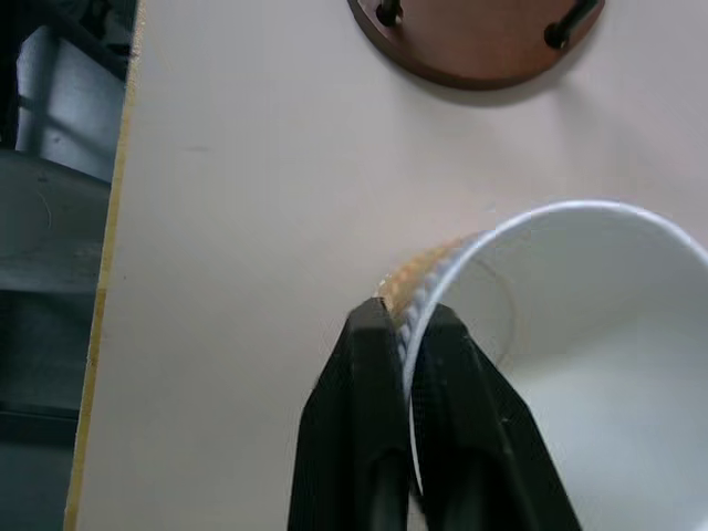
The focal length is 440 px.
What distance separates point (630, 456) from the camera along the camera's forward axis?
0.101 m

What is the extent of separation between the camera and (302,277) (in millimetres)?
168

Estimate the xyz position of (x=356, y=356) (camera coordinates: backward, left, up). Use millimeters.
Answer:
(-68, -1, -14)

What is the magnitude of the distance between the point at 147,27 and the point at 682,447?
212 mm

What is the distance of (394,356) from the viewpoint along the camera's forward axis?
0.068 m

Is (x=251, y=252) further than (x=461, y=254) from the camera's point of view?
Yes

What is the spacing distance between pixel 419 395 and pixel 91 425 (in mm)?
145

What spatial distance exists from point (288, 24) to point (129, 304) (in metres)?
0.124

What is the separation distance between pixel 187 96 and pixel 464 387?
0.154 m

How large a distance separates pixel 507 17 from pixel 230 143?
12.0 cm

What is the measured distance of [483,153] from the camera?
6.89 inches

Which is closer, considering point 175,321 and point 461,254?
point 461,254

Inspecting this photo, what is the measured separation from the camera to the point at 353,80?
17.2 cm

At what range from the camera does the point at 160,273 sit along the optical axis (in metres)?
0.164

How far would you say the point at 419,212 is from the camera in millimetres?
172

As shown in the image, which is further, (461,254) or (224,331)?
(224,331)

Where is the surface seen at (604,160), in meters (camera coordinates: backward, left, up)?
(-0.179, -0.106, 0.043)

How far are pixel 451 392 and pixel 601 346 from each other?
0.240 ft

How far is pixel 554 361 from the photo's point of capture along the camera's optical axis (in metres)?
0.130

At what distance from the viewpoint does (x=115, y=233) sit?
0.164 m

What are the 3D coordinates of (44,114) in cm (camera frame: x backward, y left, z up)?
(-91.6, 64.3, 31.9)
